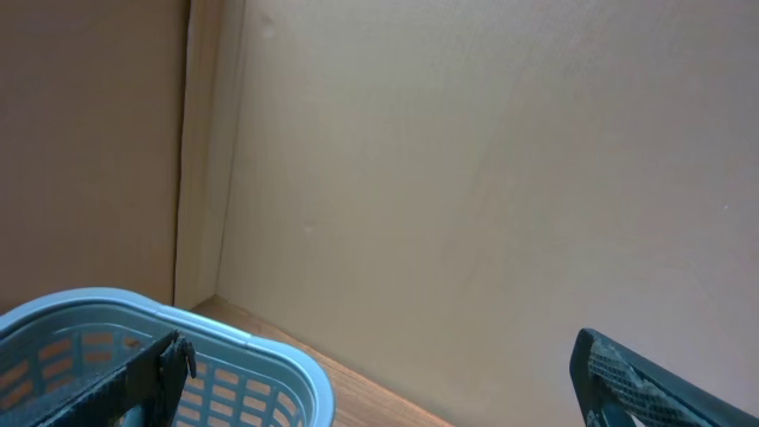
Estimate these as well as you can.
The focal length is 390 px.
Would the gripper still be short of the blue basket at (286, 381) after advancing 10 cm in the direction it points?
yep
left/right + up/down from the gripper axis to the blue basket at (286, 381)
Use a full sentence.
It's 92 mm left and 244 mm down in the gripper's frame.
